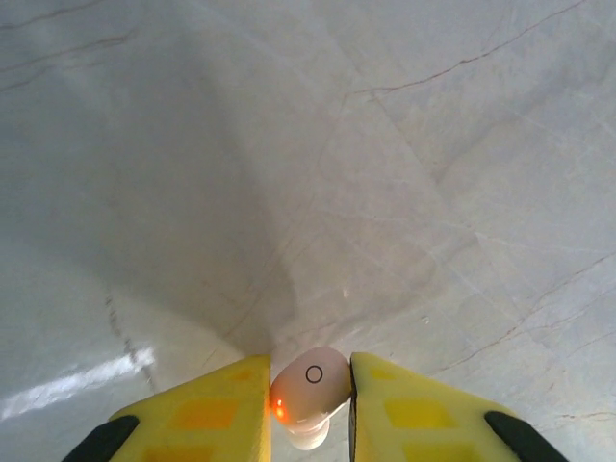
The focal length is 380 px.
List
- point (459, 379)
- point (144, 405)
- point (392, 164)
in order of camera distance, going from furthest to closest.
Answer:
point (459, 379) → point (392, 164) → point (144, 405)

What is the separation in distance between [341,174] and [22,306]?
0.074 m

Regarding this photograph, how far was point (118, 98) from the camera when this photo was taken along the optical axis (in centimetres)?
7.1

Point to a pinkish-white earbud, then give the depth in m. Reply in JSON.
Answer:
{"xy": [313, 380], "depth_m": 0.086}

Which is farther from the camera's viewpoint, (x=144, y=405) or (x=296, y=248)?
(x=296, y=248)

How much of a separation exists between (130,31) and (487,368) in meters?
0.134

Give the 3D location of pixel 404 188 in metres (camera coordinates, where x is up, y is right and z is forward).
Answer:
(0.011, 0.025, 0.093)

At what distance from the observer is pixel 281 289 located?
9.3cm

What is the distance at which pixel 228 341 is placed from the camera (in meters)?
0.094

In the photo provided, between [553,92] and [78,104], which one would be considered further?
[553,92]

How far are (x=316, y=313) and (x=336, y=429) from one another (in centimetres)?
4.3

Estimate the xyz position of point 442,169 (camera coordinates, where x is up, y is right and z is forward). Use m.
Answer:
(0.016, 0.035, 0.094)

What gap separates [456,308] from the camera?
11.0 cm

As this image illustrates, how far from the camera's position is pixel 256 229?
0.284 feet

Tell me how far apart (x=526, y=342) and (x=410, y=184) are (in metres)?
0.074

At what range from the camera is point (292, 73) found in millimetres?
77

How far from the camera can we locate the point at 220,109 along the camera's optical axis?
76 millimetres

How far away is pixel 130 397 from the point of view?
0.093 m
